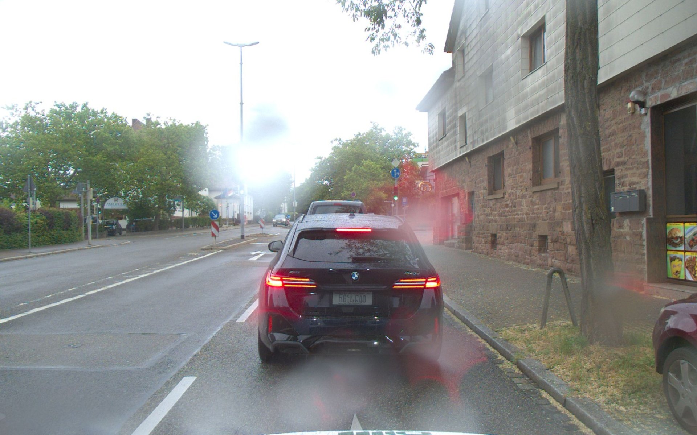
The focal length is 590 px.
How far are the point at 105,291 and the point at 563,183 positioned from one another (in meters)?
10.0

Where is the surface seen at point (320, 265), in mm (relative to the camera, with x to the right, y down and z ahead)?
(-303, 441, 5252)

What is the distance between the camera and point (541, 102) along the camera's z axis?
1387cm

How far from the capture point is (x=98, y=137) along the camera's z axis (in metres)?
55.8

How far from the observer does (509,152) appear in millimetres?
17065

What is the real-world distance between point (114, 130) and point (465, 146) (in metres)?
44.2

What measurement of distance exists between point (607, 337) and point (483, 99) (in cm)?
1440

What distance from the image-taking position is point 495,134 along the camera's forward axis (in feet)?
57.4

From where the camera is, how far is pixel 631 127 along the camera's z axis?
10.6 meters

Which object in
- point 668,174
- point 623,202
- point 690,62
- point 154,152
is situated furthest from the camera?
point 154,152

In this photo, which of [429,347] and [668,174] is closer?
[429,347]

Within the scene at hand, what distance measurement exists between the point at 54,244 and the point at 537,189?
26094 mm

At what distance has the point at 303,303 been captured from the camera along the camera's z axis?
5.29m

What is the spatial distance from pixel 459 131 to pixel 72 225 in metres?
23.3

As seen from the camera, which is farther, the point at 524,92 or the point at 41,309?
the point at 524,92

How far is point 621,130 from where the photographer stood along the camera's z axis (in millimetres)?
10850

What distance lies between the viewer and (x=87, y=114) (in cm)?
5556

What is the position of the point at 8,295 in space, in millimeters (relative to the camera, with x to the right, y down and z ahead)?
(-6611, 1490, 11226)

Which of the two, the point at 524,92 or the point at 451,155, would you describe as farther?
the point at 451,155

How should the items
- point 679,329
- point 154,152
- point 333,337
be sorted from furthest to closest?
point 154,152 > point 333,337 > point 679,329

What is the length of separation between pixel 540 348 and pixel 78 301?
7.66 m

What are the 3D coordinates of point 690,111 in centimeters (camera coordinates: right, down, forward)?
(537, -156, 936)

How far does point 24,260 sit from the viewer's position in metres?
22.2
